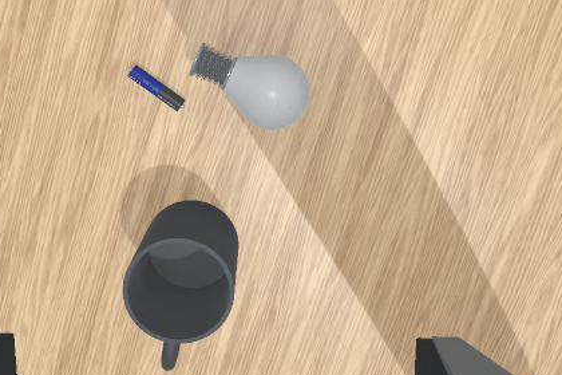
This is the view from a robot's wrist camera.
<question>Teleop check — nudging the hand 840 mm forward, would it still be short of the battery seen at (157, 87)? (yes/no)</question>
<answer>no</answer>
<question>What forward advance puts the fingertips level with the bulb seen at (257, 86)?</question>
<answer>303 mm more.</answer>
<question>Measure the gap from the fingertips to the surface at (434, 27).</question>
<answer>roughly 378 mm</answer>
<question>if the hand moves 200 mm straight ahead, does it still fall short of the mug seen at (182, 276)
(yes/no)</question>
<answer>yes</answer>
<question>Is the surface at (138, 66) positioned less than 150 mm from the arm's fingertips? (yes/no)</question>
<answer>no</answer>
